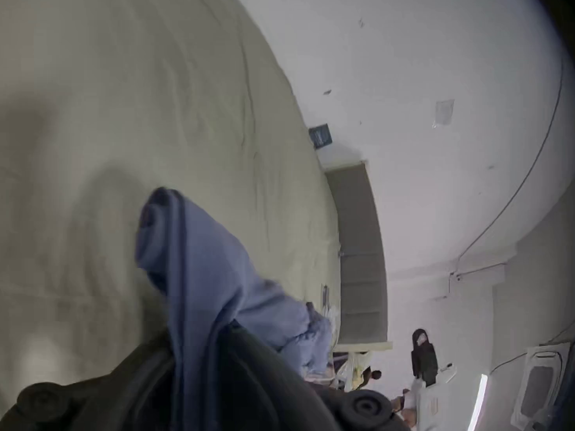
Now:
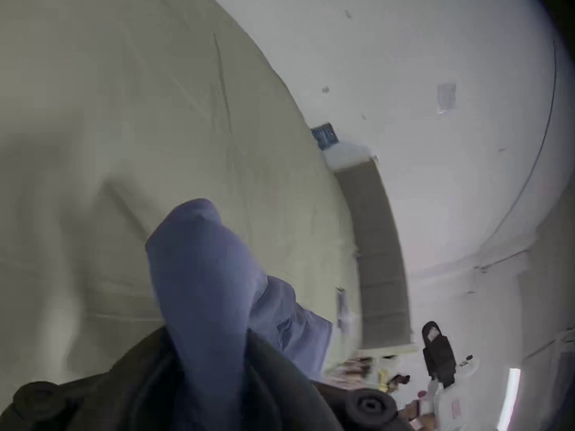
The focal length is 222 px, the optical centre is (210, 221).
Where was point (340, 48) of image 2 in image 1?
[348, 54]
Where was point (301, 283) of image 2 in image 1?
[299, 284]
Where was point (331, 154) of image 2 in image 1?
[324, 154]
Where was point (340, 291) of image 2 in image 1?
[324, 289]
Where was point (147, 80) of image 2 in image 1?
[191, 81]
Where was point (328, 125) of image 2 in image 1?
[325, 126]
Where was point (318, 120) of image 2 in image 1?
[316, 121]
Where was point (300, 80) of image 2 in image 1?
[304, 79]
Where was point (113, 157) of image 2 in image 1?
[167, 170]
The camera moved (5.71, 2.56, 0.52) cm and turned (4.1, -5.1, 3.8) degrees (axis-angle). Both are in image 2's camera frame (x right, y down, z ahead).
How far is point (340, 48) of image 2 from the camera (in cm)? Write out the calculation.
Same point in image 1: (348, 54)
Lens distortion: too large to triangulate
Depth ≈ 71.9 cm
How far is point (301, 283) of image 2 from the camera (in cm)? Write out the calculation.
Same point in image 1: (299, 284)
Lens distortion: too large to triangulate
Depth ≈ 42.0 cm
